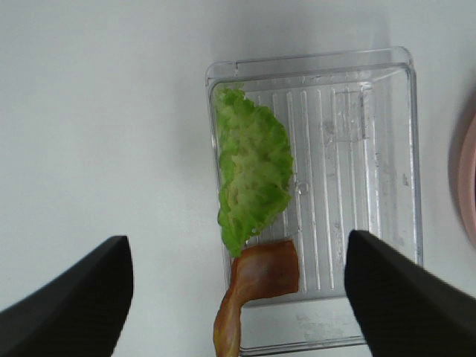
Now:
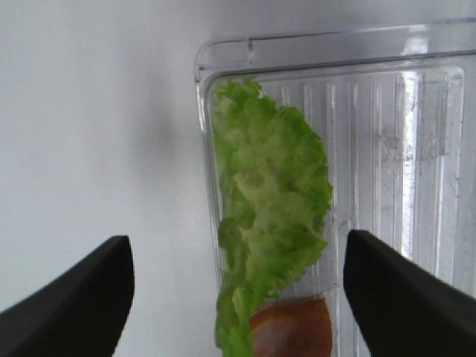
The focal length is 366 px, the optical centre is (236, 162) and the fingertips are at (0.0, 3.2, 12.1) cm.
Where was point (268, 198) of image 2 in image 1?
[251, 165]
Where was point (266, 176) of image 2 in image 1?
[249, 150]
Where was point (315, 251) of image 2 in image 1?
[284, 203]
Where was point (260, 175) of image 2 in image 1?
[245, 149]
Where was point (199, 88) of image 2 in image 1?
[207, 89]
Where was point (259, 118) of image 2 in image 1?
[244, 112]
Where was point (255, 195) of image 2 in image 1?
[242, 162]
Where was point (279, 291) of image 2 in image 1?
[260, 231]
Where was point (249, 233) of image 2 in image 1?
[239, 187]
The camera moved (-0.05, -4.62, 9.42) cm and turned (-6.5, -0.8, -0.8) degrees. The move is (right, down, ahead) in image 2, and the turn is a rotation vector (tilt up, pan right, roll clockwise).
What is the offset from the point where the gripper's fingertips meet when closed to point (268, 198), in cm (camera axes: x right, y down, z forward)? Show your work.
In image 1: (251, 165)
Lens distortion: small
Corrected for the turn = (251, 165) rotated by (6.5, 0.8, 0.8) degrees = (256, 124)
Parallax in y = 124 − 198 = -74 px
Pixels from centre = 124 − 162 = -38 px
Depth = (focal length × move down − pixels from centre × move ahead) ÷ parallax = (366 × (-4.62) − (-38) × 9.42) ÷ (-74) = (-1690.92 − (-357.96)) ÷ (-74) = -1332.96 ÷ (-74) = 18.0 cm
Right of the camera = (x − centre x) × depth ÷ focal length = (268 − 236) × 18.0 ÷ 366 = 1.6 cm
Down from the camera = (y − centre y) × depth ÷ focal length = (198 − 162) × 18.0 ÷ 366 = 1.8 cm
Offset = (right, down, depth) − fingertips = (1.6, 1.8, 18.0) − (0.0, 3.2, 12.1) = (1.6, -1.4, 5.9) cm
If I closed now, would that point be between the fingertips? no
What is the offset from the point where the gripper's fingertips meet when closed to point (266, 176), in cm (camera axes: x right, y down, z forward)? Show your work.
In image 1: (249, 150)
Lens distortion: small
Corrected for the turn = (249, 150) rotated by (6.5, 0.8, 0.8) degrees = (255, 108)
Parallax in y = 108 − 176 = -68 px
Pixels from centre = 108 − 162 = -54 px
Depth = (focal length × move down − pixels from centre × move ahead) ÷ parallax = (366 × (-4.62) − (-54) × 9.42) ÷ (-68) = (-1690.92 − (-508.68)) ÷ (-68) = -1182.24 ÷ (-68) = 17.4 cm
Right of the camera = (x − centre x) × depth ÷ focal length = (266 − 236) × 17.4 ÷ 366 = 1.4 cm
Down from the camera = (y − centre y) × depth ÷ focal length = (176 − 162) × 17.4 ÷ 366 = 0.7 cm
Offset = (right, down, depth) − fingertips = (1.4, 0.7, 17.4) − (0.0, 3.2, 12.1) = (1.4, -2.5, 5.3) cm
If I closed now, would that point be between the fingertips? no
